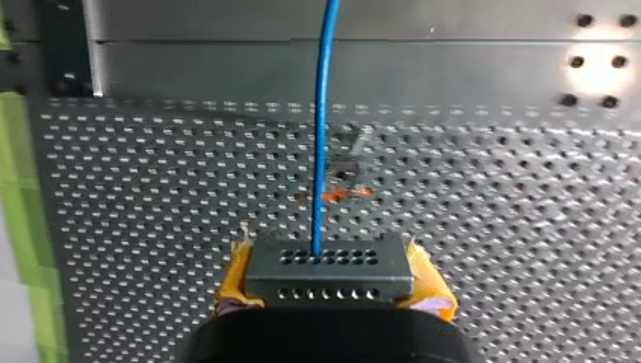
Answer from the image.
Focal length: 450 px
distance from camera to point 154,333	51 centimeters.
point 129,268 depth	49 centimeters.
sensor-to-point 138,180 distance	46 centimeters.
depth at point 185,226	46 centimeters.
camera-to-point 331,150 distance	41 centimeters.
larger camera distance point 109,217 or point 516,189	Point 109,217.
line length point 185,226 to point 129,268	9 centimeters.
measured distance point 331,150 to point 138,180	20 centimeters.
